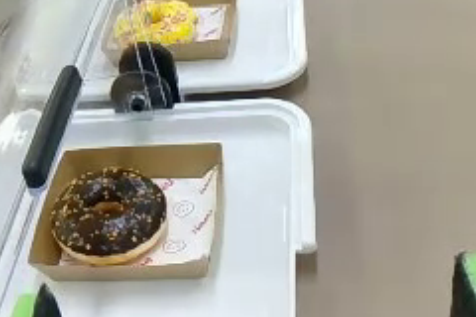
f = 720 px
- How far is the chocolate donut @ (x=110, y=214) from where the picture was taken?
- Around 56 centimetres.
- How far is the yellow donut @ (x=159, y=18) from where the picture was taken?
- Around 78 centimetres.
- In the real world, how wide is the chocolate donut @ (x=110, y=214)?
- Around 9 centimetres.
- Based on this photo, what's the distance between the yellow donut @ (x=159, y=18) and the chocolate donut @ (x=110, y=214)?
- Around 28 centimetres.
